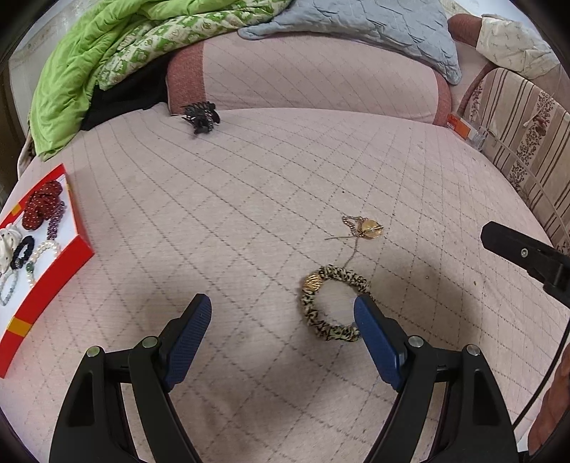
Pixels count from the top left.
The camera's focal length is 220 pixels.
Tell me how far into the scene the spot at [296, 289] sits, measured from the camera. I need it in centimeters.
16.3

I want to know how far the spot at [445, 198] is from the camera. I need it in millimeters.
248

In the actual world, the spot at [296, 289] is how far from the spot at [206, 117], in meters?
0.283

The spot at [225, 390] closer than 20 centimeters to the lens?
Yes

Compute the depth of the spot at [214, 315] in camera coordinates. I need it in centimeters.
14.5

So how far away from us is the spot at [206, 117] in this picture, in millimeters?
282

